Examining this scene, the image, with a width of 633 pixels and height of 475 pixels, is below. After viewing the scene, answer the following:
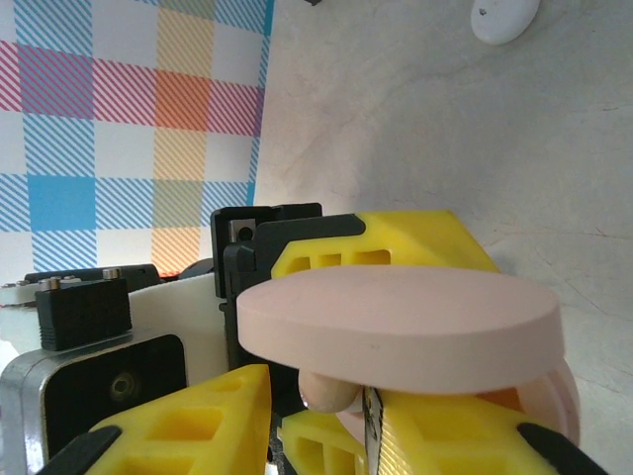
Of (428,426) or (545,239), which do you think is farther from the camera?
(545,239)

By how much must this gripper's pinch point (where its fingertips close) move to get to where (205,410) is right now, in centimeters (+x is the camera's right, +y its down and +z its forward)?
(-2.1, -0.4, -2.3)

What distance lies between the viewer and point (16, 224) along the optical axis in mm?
572

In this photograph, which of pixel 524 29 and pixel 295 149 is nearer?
pixel 524 29

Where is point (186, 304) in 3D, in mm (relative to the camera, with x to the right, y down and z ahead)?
(-45, 24, 141)

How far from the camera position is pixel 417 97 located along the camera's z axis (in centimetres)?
37.5

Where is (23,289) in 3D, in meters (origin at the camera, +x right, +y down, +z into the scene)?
(-0.086, 0.015, 0.115)

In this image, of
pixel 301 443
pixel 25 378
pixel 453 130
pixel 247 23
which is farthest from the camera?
pixel 247 23

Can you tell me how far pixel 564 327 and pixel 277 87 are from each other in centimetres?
50.6

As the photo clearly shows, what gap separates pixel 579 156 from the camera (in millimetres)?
261

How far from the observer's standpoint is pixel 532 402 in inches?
2.81

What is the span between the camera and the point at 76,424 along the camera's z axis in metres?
0.093

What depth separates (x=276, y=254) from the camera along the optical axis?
11.8 centimetres

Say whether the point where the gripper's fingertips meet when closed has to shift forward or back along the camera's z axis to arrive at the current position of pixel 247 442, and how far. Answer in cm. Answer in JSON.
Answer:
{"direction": "back", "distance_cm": 2.7}

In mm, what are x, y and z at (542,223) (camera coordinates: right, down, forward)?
(169, -12, 283)

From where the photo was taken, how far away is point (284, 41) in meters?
0.584

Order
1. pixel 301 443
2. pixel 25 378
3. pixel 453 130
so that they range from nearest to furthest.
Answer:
pixel 25 378 < pixel 301 443 < pixel 453 130

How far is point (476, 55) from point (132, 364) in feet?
1.116

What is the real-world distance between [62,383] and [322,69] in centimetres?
49.2

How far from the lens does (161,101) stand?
623mm

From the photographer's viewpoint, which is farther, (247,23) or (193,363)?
(247,23)

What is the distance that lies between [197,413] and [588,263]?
28.1 centimetres

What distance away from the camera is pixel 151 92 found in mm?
611

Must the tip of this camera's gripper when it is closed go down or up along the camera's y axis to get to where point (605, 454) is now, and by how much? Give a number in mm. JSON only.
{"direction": "down", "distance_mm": 108}

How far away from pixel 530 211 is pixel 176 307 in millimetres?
265

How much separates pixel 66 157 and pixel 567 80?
62.8 centimetres

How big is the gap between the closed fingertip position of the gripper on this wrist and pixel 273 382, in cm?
5.0
